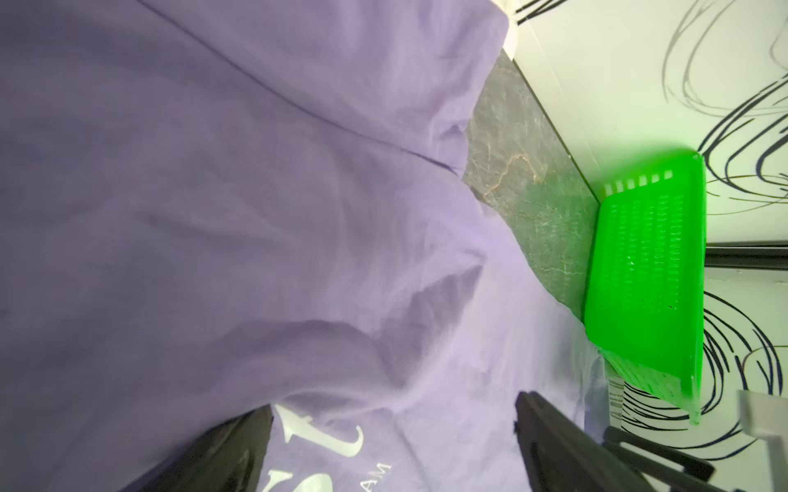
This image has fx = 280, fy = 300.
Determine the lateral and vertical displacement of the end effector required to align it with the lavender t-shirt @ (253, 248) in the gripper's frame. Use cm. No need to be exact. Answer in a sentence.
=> For a straight-on approach to the lavender t-shirt @ (253, 248), shift the end effector 5 centimetres to the left and 5 centimetres up.
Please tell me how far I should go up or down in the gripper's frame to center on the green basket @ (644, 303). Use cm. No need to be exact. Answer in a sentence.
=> For the arm to point straight at the green basket @ (644, 303), its up/down shift in the gripper's own frame is 9 centimetres down.
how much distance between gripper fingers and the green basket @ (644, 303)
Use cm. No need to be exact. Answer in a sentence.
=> The separation between the fingertips and the green basket @ (644, 303) measures 34 centimetres.
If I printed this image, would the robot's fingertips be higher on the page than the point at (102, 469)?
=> Yes.
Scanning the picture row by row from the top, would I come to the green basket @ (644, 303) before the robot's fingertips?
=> Yes.
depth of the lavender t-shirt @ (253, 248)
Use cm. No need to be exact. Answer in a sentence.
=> Along the camera's viewing axis, the lavender t-shirt @ (253, 248) is 9 centimetres out.
